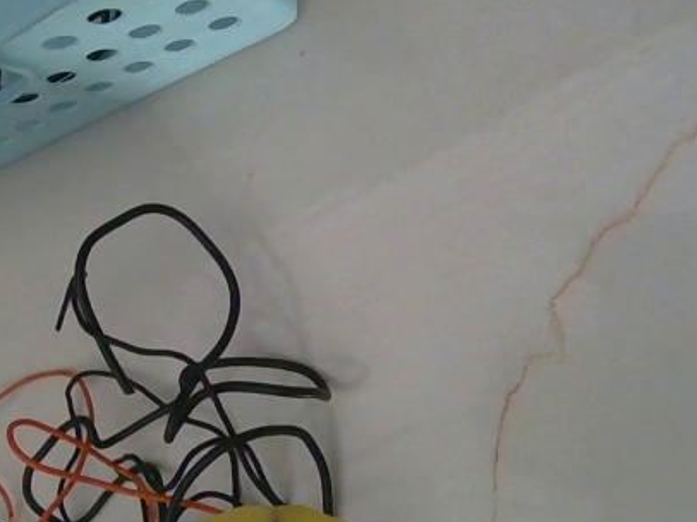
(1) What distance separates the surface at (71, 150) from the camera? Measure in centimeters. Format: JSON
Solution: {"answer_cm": 22.6}
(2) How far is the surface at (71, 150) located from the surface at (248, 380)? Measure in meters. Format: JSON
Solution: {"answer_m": 0.103}
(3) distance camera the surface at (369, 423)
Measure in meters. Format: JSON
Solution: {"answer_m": 0.186}
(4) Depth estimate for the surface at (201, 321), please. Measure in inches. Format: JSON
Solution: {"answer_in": 8.1}
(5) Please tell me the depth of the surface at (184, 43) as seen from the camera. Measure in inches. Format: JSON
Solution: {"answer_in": 7.2}
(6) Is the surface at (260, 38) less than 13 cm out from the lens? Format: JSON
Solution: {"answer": false}
